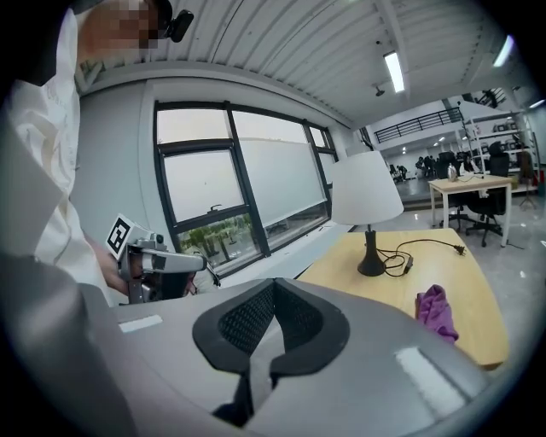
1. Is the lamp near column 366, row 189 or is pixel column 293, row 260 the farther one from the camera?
Pixel column 293, row 260.
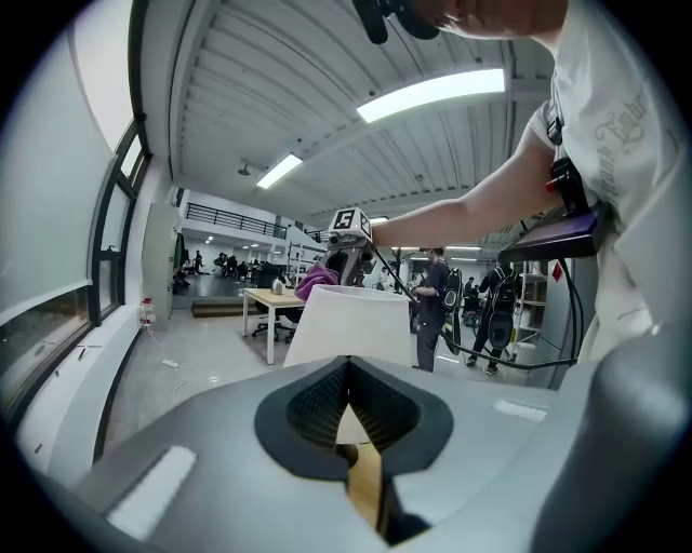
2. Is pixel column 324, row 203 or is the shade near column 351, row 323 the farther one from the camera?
Pixel column 324, row 203.
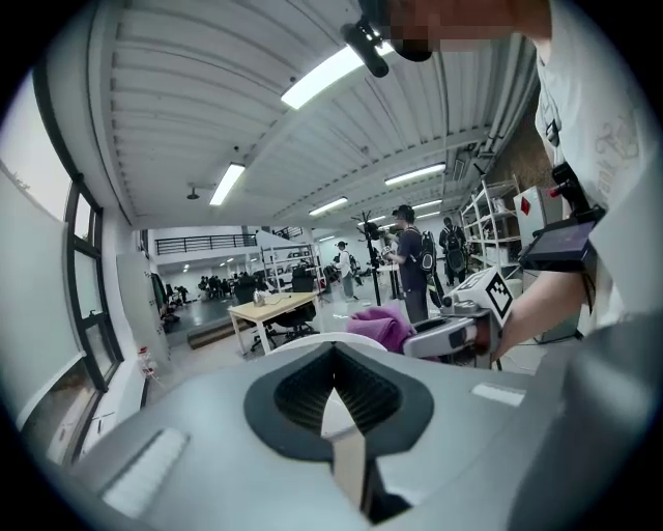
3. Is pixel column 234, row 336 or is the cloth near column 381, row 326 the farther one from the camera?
Pixel column 234, row 336.
